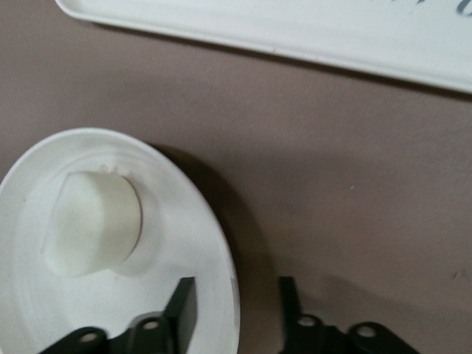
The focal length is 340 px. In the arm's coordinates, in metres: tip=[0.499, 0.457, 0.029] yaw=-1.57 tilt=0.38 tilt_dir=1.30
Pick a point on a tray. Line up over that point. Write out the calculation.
Tray: pixel (449, 26)
Where the gripper would land: (259, 274)
Gap right in the image ≈ 0.097 m
Gap up in the image ≈ 0.128 m
Image right, in the arm's axes = (cos(yaw), sin(yaw)) = (cos(-1.57), sin(-1.57)) = (0.001, -1.000)
Image up, in the arm's axes = (-sin(yaw), cos(yaw)) = (1.000, 0.001)
Move = gap right × image right + gap up × image up = 0.097 × (0.001, -1.000) + 0.128 × (1.000, 0.001) = (0.128, -0.097) m
Goal = tip + move = (0.499, 0.457) + (0.128, -0.097) = (0.627, 0.360) m
Length of the move = √(0.128² + (-0.097)²) = 0.161 m
Already lined up (within 0.02 m)? 0.161 ≥ 0.02, so no
